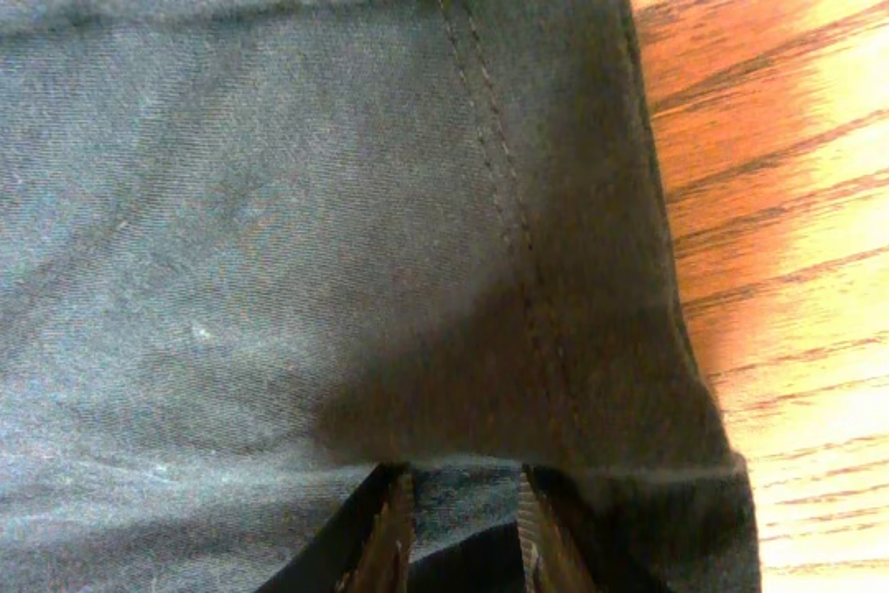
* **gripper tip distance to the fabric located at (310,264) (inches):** 2
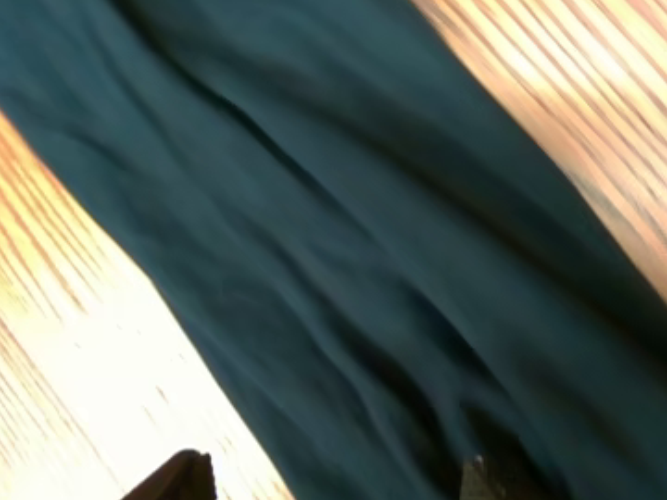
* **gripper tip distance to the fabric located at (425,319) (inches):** 4
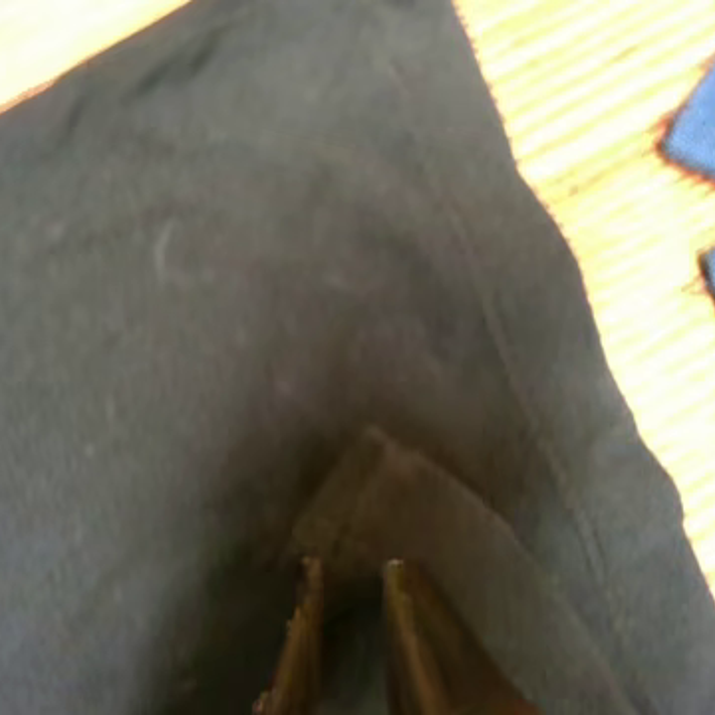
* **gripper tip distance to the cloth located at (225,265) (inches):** 3
